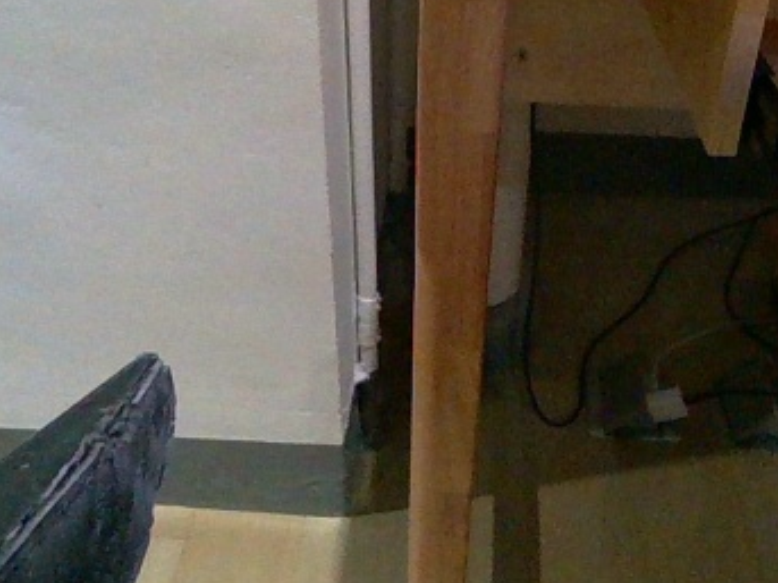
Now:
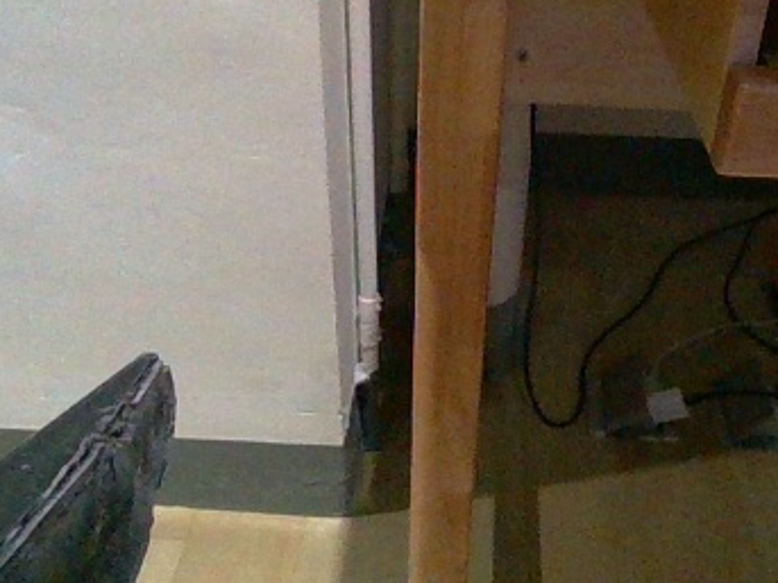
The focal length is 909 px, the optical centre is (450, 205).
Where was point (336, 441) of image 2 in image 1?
[335, 440]
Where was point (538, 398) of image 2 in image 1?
[537, 397]
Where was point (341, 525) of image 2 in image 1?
[340, 524]
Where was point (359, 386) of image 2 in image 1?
[358, 386]
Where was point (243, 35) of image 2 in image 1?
[242, 33]
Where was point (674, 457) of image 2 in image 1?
[673, 456]
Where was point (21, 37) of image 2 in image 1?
[19, 36]
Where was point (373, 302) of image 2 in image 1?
[372, 302]
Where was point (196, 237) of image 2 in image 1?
[194, 236]
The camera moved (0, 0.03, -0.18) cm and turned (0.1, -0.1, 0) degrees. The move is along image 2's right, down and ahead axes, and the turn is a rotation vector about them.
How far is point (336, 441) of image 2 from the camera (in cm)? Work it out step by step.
In image 1: (335, 440)
Lens distortion: small
With the camera's turn undone = (335, 440) rotated by (-0.1, 0.1, 0) degrees = (337, 442)
Disparity in x = 337 - 336 = 1 px, too small to triangulate
Depth by eye ≈ 94.9 cm
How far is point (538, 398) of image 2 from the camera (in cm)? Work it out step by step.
In image 1: (537, 397)
Lens distortion: small
With the camera's turn undone = (537, 397) rotated by (-0.1, 0.1, 0) degrees = (539, 399)
Disparity in x = 539 - 538 = 1 px, too small to triangulate
Depth by eye ≈ 117.0 cm
